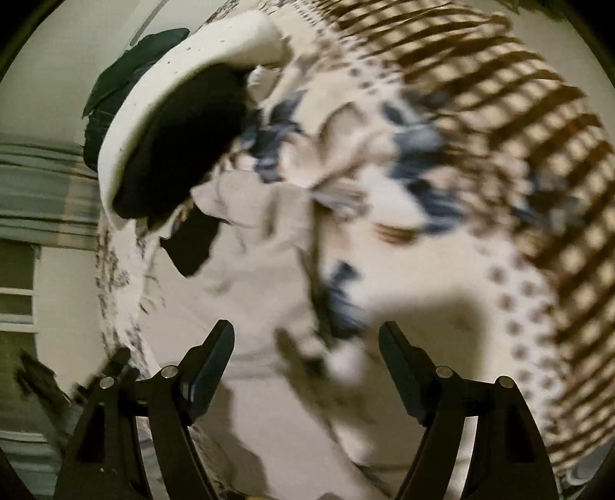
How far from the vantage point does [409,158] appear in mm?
156

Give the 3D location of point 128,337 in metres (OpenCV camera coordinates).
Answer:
(-0.558, 0.235, 0.565)

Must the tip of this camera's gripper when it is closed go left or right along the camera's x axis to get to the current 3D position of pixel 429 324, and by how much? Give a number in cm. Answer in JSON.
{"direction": "right", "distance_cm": 8.8}

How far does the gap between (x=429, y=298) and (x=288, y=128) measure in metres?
0.205

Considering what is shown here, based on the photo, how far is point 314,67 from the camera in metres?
0.193

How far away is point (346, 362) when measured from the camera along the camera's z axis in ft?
0.607

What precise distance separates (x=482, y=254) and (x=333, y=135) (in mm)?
158

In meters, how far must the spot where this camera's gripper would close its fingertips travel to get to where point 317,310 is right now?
0.074

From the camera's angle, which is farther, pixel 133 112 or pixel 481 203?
pixel 133 112

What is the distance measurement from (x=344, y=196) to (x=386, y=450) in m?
0.234

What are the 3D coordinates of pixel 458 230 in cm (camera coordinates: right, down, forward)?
(10.7, -2.3, 14.0)

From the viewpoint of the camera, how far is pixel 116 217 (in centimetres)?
35.0

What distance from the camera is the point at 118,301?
0.629 m

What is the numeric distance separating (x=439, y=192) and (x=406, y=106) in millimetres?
79

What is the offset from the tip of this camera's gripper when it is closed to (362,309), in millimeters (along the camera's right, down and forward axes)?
(43, 0, 51)

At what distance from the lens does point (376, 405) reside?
0.167 m

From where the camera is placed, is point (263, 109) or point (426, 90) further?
point (263, 109)

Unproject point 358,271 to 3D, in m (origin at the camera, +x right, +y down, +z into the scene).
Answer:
(0.041, 0.007, 0.184)

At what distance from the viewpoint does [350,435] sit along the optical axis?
0.584ft

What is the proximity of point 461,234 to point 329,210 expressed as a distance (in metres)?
0.107

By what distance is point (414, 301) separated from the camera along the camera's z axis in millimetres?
158

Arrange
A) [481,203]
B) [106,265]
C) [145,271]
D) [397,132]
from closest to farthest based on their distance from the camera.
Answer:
[481,203] → [397,132] → [145,271] → [106,265]

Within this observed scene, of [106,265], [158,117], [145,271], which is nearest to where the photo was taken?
[158,117]

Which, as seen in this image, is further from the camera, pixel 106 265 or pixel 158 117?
pixel 106 265

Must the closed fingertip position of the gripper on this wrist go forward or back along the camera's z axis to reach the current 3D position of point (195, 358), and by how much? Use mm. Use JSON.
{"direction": "back", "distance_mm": 45}

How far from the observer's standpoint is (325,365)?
0.195m

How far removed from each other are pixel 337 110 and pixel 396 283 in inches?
6.40
